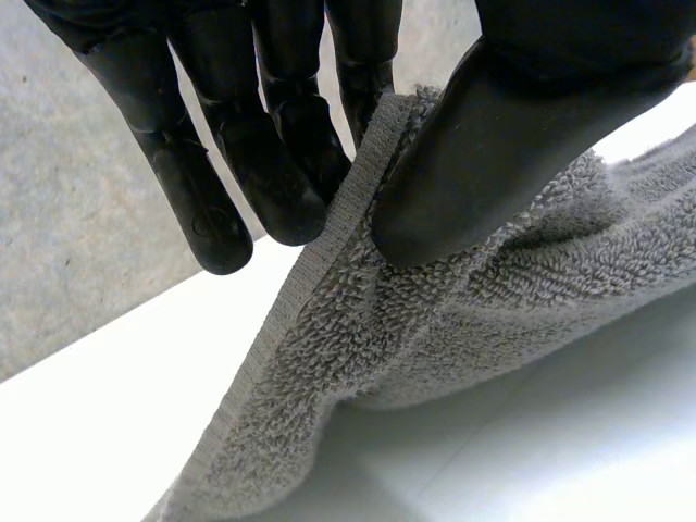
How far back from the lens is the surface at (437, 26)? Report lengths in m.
The depth is 0.874 meters.

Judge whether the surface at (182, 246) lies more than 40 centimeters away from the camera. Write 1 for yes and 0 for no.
1

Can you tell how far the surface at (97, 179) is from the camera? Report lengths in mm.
Close to 571 millimeters.

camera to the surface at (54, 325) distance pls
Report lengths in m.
0.567 meters.

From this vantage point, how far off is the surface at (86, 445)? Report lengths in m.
The depth is 0.359 meters.

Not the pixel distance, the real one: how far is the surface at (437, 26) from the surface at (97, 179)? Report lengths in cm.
Roughly 71.2 centimeters.

